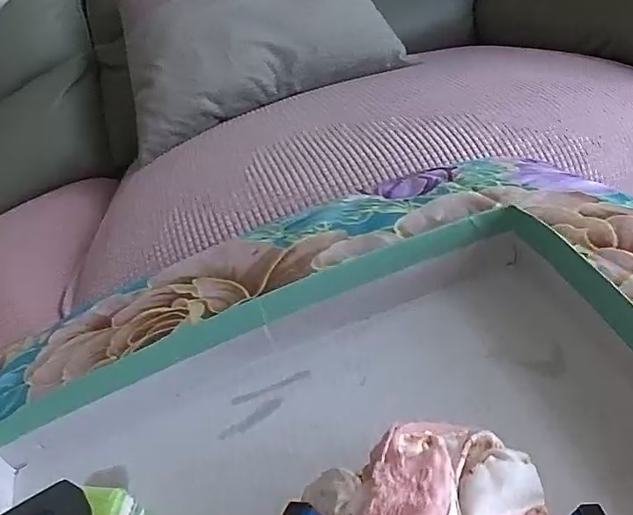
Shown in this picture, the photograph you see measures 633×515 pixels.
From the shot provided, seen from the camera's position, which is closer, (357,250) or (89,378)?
(89,378)

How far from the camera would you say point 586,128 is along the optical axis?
1.620ft

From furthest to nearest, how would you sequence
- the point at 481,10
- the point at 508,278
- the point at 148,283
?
1. the point at 481,10
2. the point at 148,283
3. the point at 508,278

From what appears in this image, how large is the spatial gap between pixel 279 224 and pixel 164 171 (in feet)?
0.960

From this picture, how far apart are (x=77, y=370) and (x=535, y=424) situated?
10.82 inches

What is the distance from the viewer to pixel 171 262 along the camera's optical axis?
1.431 feet

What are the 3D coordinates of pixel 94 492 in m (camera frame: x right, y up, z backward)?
(-0.092, -0.085, -0.186)

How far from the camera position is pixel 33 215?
75.2cm

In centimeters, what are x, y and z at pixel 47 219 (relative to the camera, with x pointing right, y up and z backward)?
(-39.0, 7.1, -71.7)

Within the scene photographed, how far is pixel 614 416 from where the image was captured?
15.9 centimetres

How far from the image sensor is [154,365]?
245 mm

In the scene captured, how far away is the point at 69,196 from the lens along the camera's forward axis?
0.820 meters

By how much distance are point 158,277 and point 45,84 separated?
0.749 metres

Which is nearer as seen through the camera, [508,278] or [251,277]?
[508,278]

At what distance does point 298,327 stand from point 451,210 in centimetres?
14.7

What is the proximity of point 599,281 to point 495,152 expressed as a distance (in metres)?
0.297

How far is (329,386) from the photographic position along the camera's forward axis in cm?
22.2

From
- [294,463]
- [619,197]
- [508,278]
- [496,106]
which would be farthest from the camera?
[496,106]

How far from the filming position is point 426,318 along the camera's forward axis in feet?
0.771

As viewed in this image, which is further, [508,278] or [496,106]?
[496,106]

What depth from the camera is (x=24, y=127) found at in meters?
0.881

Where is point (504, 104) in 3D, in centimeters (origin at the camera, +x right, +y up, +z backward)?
(18.7, 16.8, -53.3)

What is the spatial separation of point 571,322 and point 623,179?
374mm
